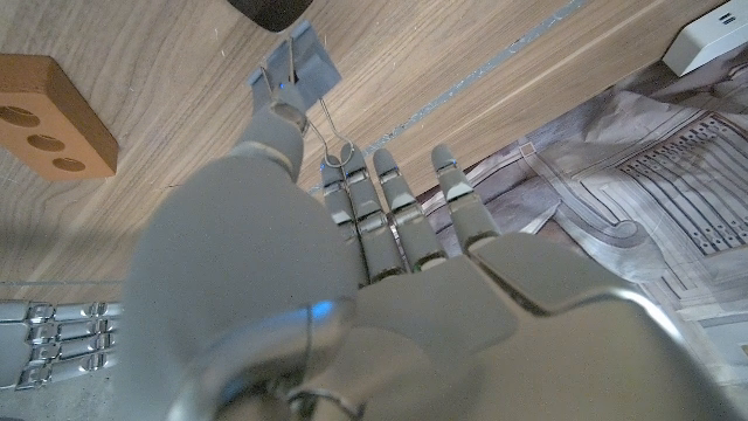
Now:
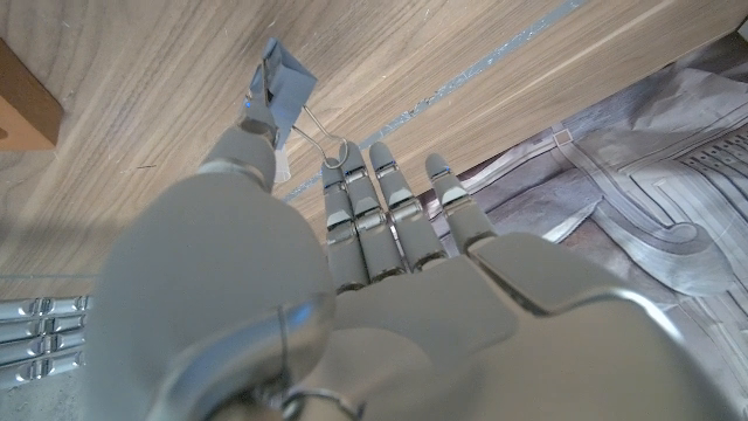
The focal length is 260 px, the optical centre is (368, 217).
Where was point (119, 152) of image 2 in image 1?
[154, 175]
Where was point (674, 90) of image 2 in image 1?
[614, 109]
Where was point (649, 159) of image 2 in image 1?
[596, 167]
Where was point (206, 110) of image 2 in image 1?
[224, 141]
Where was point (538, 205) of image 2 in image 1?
[509, 208]
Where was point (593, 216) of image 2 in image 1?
[554, 217]
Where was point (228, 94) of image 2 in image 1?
[242, 128]
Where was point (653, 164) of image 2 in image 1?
[599, 171]
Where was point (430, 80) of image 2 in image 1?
[403, 110]
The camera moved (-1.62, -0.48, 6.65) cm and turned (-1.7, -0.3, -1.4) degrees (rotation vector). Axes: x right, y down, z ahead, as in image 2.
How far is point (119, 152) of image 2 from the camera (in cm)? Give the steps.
Same point in image 1: (154, 175)
Lens distortion: small
Corrected for the turn = (154, 175) rotated by (1.7, 0.3, 1.4) degrees = (156, 162)
Shift in x = 156 - 119 = 37 px
Pixels from centre = 156 - 368 = -212 px
Depth = (focal length * move right - pixels from centre * move ahead) / shift = (260 * (-1.62) - (-212) * 6.65) / 37 = (-421.2 - (-1409.8)) / 37 = 988.6 / 37 = 26.7 cm
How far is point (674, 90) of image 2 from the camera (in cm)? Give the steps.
Same point in image 1: (614, 109)
Lens distortion: small, but non-square pixels can throw off triangulation
Estimated depth ≈ 40.5 cm
